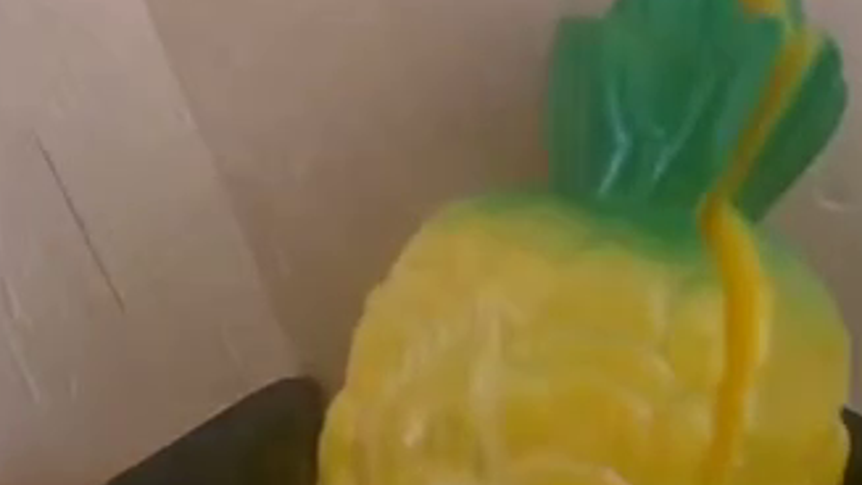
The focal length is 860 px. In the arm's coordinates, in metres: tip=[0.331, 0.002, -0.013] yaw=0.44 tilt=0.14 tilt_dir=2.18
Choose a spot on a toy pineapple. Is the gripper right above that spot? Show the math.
Toy pineapple: pixel (578, 481)
Going straight down, the gripper lands at: (545, 425)
Offset right in the image ≈ 0.000 m
Offset up in the image ≈ 0.010 m, after correcting for the viewing angle (in raw pixels, the point is below the landing spot)
Image right, in the arm's axes = (cos(yaw), sin(yaw)) = (cos(0.44), sin(0.44)) = (0.905, 0.426)
Image up, in the arm's axes = (-sin(yaw), cos(yaw)) = (-0.426, 0.905)
Move = offset right · image right + offset up · image up = 0.000 · (0.905, 0.426) + 0.010 · (-0.426, 0.905) = (-0.004, 0.009) m
New position = tip + move = (0.331, 0.002) + (-0.004, 0.009) = (0.327, 0.011) m
Distance to move = √((-0.004)² + 0.009²) = 0.010 m
Lined up (within 0.02 m)? 0.010 < 0.02, so yes
